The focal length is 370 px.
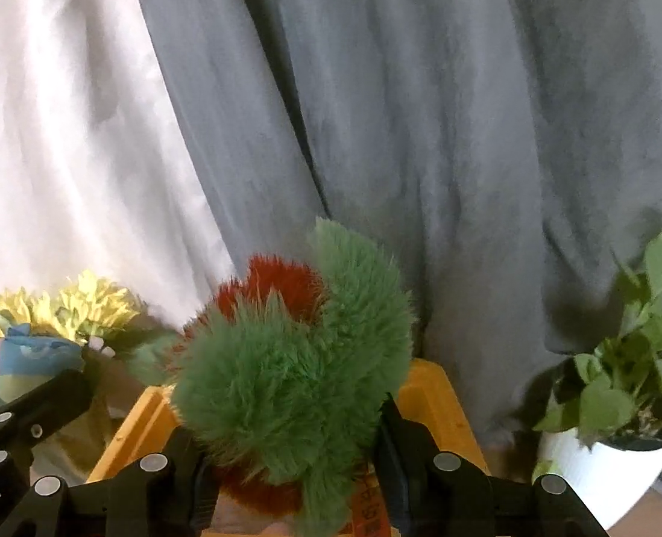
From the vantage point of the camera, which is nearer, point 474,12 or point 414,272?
point 474,12

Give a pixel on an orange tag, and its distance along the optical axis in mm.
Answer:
(369, 518), 86 mm

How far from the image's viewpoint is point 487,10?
19.7 cm

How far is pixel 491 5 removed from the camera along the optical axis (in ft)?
0.640

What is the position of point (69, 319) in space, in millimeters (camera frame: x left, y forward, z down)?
(233, 269, 43)

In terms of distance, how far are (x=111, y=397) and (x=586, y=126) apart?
1.716ft

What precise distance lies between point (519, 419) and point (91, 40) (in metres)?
0.635

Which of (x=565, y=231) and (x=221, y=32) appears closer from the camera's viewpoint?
(x=221, y=32)

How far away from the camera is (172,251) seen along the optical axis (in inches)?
13.88

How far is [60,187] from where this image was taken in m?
0.333

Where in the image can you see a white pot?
(613, 457)

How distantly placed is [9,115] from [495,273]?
536 millimetres

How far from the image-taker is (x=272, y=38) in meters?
0.265

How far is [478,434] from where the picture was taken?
0.386 meters

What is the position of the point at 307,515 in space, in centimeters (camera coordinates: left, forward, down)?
(0.5, 8.0, 6.3)

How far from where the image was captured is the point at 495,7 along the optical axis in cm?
19.6

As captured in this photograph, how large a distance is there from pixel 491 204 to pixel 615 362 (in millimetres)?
156

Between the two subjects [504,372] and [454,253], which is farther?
[504,372]

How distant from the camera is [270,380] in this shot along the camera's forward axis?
0.245ft
